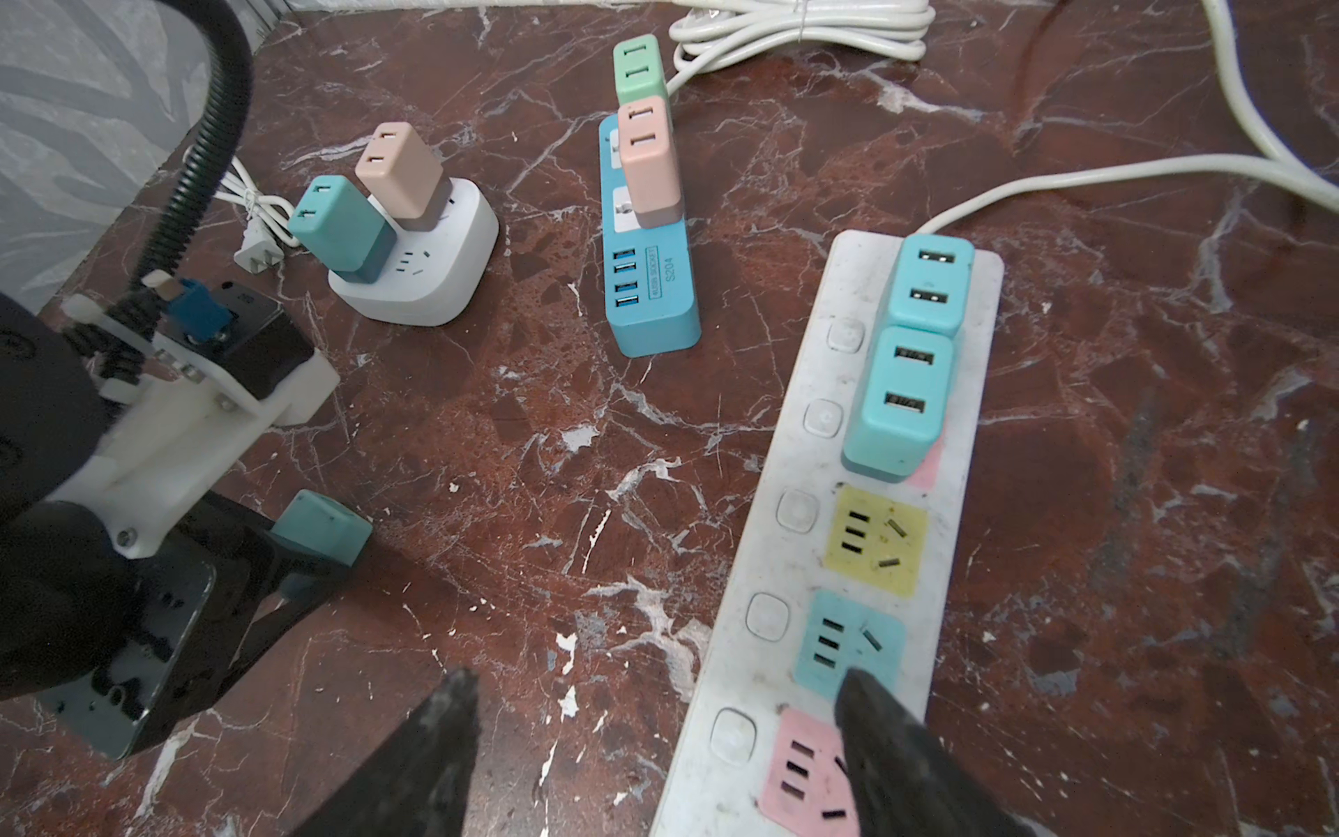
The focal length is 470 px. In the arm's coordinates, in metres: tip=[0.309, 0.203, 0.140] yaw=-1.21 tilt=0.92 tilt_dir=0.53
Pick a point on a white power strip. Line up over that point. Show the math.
White power strip: pixel (750, 687)
Spot straight below the gripper: (703, 674)
Gap right in the picture ≈ 0.018 m
Gap up in the picture ≈ -0.004 m
Picture right, in the arm's axes = (cos(yaw), sin(yaw)) = (cos(-1.21), sin(-1.21)) = (0.353, -0.936)
Picture up, in the arm's axes = (-sin(yaw), cos(yaw)) = (0.936, 0.353)
Move = gap right × picture right + gap up × picture up = 0.018 × (0.353, -0.936) + (-0.004) × (0.936, 0.353) = (0.003, -0.018) m
New position = tip + move = (0.309, 0.203) + (0.003, -0.018) = (0.312, 0.185) m
Distance to move = √(0.003² + (-0.018)²) = 0.018 m
Lined up before the move (within 0.02 m)? 0.018 < 0.02, so yes
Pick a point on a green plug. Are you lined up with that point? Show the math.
Green plug: pixel (639, 71)
Spot straight below the gripper: (703, 674)
Gap right in the picture ≈ -0.013 m
Gap up in the picture ≈ 0.279 m
Picture right, in the arm's axes = (cos(yaw), sin(yaw)) = (cos(-1.21), sin(-1.21)) = (0.353, -0.936)
Picture up, in the arm's axes = (-sin(yaw), cos(yaw)) = (0.936, 0.353)
Move = gap right × picture right + gap up × picture up = -0.013 × (0.353, -0.936) + 0.279 × (0.936, 0.353) = (0.257, 0.111) m
New position = tip + move = (0.309, 0.203) + (0.257, 0.111) = (0.566, 0.314) m
Distance to move = √(0.257² + 0.111²) = 0.280 m
Lined up (within 0.02 m)? 0.280 ≥ 0.02, so no
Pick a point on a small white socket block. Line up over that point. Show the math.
Small white socket block: pixel (420, 291)
Spot straight below the gripper: (703, 674)
Gap right in the picture ≈ -0.165 m
Gap up in the picture ≈ 0.202 m
Picture right, in the arm's axes = (cos(yaw), sin(yaw)) = (cos(-1.21), sin(-1.21)) = (0.353, -0.936)
Picture up, in the arm's axes = (-sin(yaw), cos(yaw)) = (0.936, 0.353)
Move = gap right × picture right + gap up × picture up = -0.165 × (0.353, -0.936) + 0.202 × (0.936, 0.353) = (0.131, 0.226) m
New position = tip + move = (0.309, 0.203) + (0.131, 0.226) = (0.440, 0.429) m
Distance to move = √(0.131² + 0.226²) = 0.261 m
Lined up before the move (within 0.02 m)? 0.261 ≥ 0.02, so no
